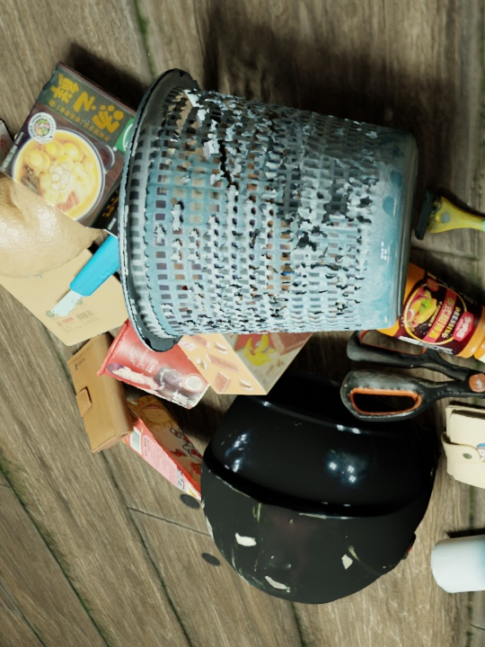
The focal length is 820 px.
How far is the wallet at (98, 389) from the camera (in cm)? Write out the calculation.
Edge pixels: (85, 342), (113, 445)
Physical span ~ 13.6 cm
Span in the image = sqrt((113 - 85)**2 + (445 - 342)**2) = 107 px
Depth = focal length * physical span / span in the image = 820 * 13.6 / 107 = 104.2 cm
